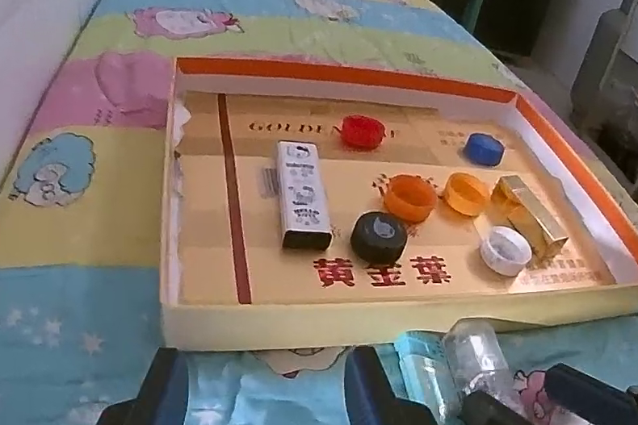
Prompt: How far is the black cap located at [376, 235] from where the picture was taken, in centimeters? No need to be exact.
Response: 26 centimeters from the camera.

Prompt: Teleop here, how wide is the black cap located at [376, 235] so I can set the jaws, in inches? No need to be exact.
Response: I'd estimate 1 inch.

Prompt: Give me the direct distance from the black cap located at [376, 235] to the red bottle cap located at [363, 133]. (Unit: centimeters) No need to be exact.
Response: About 10 centimeters, straight-line.

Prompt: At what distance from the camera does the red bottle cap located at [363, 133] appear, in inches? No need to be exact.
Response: The red bottle cap located at [363, 133] sits about 13 inches away.

